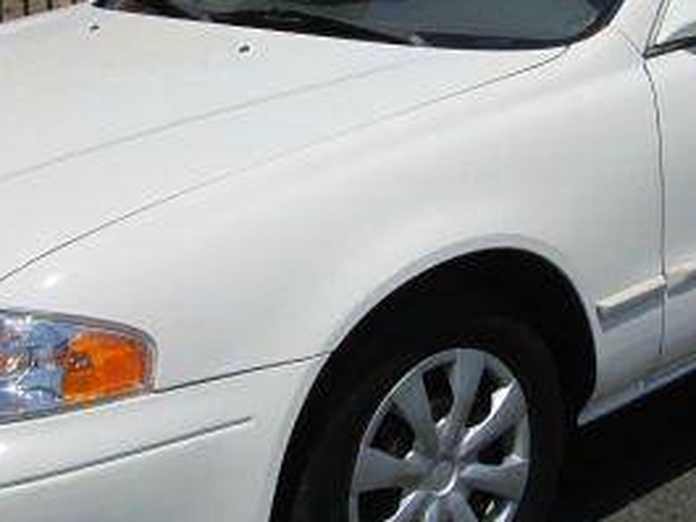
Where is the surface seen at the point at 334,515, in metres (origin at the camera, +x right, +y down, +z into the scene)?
(-0.02, 0.45, 2.65)

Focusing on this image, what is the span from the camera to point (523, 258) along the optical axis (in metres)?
2.89

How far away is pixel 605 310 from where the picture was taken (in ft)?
10.1

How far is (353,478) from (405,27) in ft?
3.66

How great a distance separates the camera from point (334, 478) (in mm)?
2628

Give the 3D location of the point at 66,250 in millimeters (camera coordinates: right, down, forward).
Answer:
(-457, -18, 2408)

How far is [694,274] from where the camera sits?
3.27m

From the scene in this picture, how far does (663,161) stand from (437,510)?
35.1 inches

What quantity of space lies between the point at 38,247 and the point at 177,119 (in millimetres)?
540

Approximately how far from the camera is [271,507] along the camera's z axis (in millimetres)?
2559

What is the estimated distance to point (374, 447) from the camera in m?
2.74

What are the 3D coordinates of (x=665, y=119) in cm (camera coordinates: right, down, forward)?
(68, -30, 315)

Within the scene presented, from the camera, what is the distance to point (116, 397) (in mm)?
2366

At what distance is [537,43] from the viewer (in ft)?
10.4

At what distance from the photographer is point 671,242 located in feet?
10.5

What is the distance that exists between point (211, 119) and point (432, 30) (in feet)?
2.19
